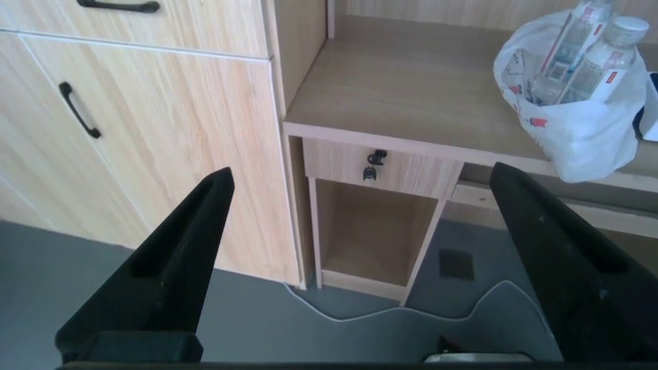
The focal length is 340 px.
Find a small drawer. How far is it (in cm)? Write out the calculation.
Location: (412, 174)
Opposite edges: (305, 156), (455, 181)
Size in pixels = √((455 − 305)² + (181 − 156)²) = 152 px
Real size ≈ 25.8 cm
Depth = focal length × real size ÷ size in pixels = 340 × 25.8 ÷ 152 = 57.7 cm
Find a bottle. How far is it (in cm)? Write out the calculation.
Location: (609, 60)
Opposite edges: (587, 52), (623, 78)
Size in pixels = √((623 − 587)² + (78 − 52)²) = 44 px
Real size ≈ 5.2 cm
Depth = focal length × real size ÷ size in pixels = 340 × 5.2 ÷ 44 = 40.2 cm
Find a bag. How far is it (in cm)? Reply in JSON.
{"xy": [581, 132], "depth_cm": 42.3}
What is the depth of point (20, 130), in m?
0.735
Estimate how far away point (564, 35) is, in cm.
51.4
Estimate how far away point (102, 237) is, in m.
1.054
